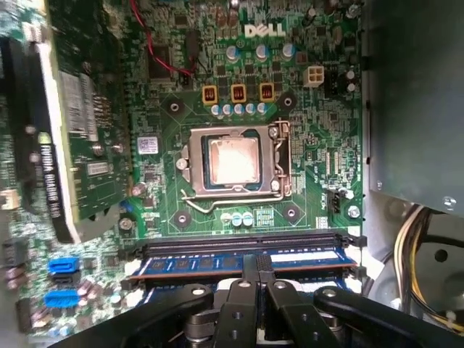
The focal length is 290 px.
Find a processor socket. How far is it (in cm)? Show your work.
Location: (241, 161)
Endpoints: (182, 172), (289, 162)
Apparent size = sqrt((289 - 182)**2 + (172 - 162)**2) = 107 px
True size ~ 7.2 cm
Distance from the camera = focal length * true size / apparent size = 290 * 7.2 / 107 = 19.5 cm
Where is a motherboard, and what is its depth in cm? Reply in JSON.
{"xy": [208, 121], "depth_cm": 18.8}
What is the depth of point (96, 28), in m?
0.153
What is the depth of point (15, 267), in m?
0.191
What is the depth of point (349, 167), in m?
0.194
